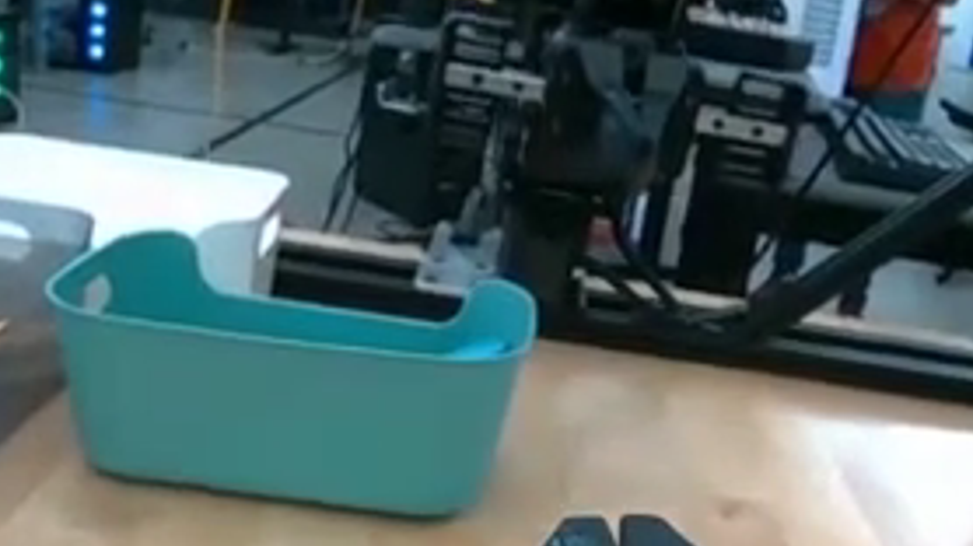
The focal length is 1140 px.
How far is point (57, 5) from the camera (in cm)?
398.4
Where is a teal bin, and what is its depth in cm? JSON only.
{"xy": [288, 376], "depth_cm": 46.7}
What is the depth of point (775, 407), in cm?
72.4
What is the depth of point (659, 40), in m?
0.55
